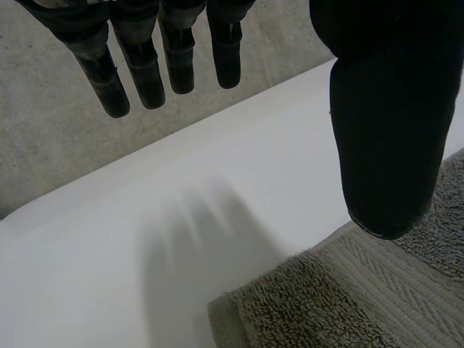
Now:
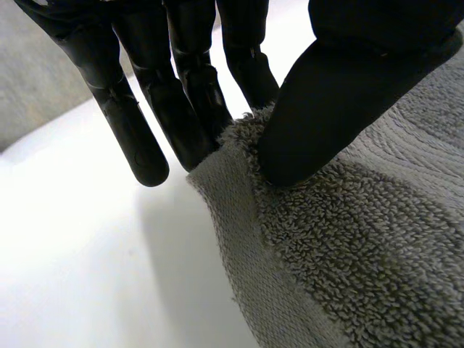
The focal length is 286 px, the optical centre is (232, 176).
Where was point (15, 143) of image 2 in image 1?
[18, 209]
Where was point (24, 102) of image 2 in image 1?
[34, 170]
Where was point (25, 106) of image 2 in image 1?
[35, 174]
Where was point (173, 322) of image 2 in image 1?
out of view
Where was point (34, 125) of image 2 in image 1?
[40, 192]
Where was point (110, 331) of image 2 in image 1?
out of view
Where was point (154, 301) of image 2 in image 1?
out of view
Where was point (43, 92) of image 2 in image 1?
[53, 161]
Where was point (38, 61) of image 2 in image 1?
[54, 133]
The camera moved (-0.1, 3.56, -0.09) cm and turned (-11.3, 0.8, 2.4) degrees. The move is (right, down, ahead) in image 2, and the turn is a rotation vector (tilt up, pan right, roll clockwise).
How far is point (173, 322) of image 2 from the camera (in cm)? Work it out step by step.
Same point in image 1: out of view, so can't triangulate
Depth by eye ≈ 14.3 cm
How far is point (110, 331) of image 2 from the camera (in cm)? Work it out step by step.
Same point in image 1: out of view, so can't triangulate
Depth by eye ≈ 15.0 cm
